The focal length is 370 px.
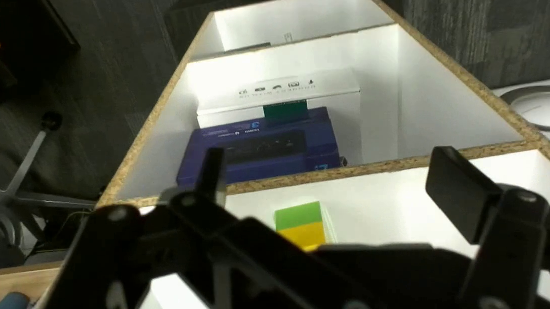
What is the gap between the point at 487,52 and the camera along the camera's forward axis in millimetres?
1075

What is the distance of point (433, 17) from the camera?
3.357 feet

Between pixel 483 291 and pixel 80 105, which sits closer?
pixel 483 291

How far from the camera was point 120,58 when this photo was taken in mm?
1054

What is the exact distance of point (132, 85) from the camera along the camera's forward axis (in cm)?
109.7

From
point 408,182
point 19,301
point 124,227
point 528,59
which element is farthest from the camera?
point 528,59

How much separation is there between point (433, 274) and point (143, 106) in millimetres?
1152

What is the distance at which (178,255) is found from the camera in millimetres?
115

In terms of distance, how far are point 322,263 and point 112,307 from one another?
0.143 feet

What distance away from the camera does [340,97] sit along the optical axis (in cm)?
44.9

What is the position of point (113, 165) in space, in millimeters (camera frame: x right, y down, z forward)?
(-550, 37, 1241)

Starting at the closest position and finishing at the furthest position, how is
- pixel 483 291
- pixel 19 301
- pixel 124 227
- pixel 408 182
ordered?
pixel 483 291 < pixel 124 227 < pixel 408 182 < pixel 19 301

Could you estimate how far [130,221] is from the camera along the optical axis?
0.331 ft

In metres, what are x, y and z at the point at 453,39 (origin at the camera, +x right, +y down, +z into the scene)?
(0.506, -0.327, 1.052)

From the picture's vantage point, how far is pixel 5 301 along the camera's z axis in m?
0.768

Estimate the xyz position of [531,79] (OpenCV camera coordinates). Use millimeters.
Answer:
(766, -225, 1119)

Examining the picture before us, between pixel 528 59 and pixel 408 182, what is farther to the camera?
pixel 528 59

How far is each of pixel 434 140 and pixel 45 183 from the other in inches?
51.36

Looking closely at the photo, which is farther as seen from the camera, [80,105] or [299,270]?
[80,105]

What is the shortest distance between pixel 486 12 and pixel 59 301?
3.960 feet

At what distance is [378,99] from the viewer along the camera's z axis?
0.504m

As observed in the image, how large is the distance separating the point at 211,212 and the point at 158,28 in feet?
3.345

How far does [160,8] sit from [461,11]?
82.0 centimetres
